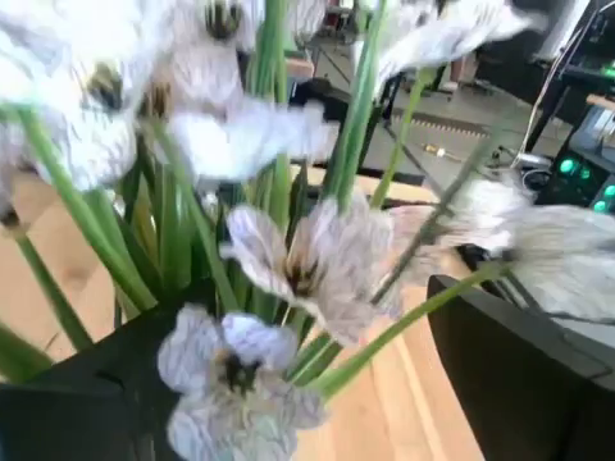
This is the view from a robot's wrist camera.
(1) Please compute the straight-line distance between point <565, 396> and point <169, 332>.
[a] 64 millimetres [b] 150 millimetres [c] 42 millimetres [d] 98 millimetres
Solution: [a] 64 millimetres
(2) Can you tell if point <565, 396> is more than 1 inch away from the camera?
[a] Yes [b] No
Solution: [a] Yes
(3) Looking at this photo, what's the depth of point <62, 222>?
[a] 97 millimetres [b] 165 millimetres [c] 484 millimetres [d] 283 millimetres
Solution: [c] 484 millimetres
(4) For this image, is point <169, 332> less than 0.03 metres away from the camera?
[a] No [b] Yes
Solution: [a] No
